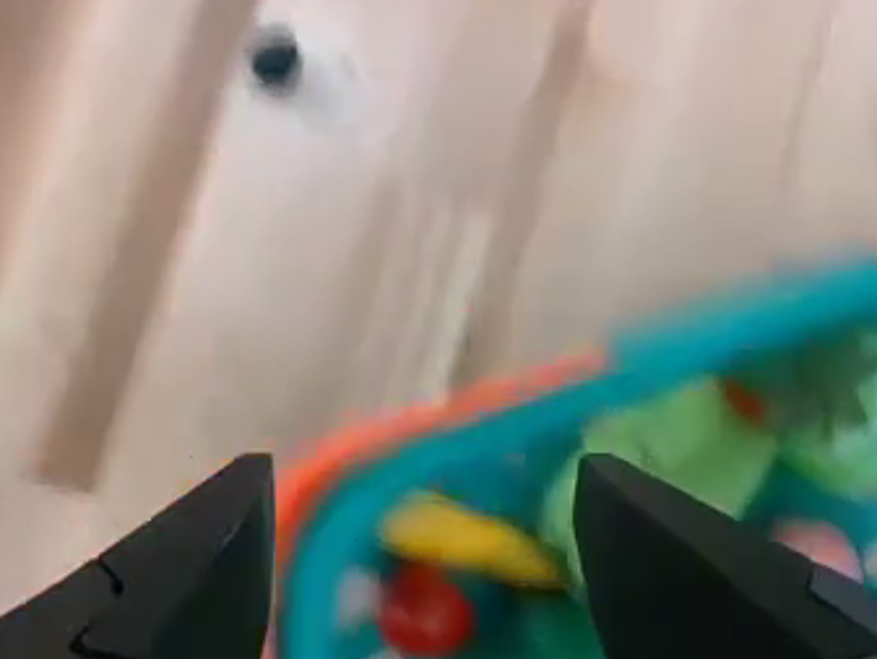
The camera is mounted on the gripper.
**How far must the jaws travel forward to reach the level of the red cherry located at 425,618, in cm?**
11.0 centimetres.

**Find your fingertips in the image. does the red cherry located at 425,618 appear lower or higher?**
Lower.

